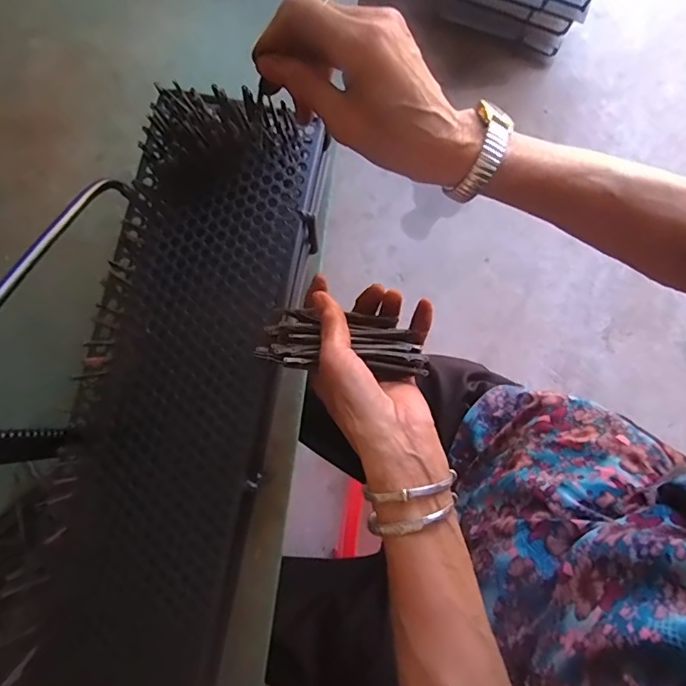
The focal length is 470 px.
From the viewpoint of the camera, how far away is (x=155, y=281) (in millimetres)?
380

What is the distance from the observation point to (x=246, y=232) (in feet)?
1.26

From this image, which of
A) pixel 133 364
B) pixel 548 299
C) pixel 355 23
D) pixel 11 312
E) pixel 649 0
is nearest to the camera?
pixel 355 23

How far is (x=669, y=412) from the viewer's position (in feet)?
3.51

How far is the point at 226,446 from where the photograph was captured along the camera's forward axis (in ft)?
1.17

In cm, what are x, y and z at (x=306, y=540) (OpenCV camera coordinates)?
(-7.6, 40.8, 97.6)

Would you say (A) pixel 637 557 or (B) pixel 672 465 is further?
(B) pixel 672 465

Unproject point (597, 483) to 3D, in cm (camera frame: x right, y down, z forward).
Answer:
(20.0, 11.0, 37.1)

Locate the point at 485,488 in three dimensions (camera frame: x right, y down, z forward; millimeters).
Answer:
(133, 135, 438)

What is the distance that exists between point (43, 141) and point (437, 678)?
585 mm

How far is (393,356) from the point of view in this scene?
1.117 ft

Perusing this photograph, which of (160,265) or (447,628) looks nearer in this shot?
(447,628)

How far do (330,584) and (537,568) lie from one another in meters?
0.23

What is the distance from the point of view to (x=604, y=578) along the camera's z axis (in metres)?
0.28

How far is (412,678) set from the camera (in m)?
0.28

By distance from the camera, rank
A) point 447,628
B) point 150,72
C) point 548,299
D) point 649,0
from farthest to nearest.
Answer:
point 649,0 → point 548,299 → point 150,72 → point 447,628

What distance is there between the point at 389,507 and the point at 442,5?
4.182 ft

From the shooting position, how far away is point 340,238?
109.3cm

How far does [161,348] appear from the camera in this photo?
36.8 cm

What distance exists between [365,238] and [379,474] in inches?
34.38

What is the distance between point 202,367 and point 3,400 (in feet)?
0.78

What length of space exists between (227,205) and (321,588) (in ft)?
1.25

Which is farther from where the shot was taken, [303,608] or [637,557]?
[303,608]
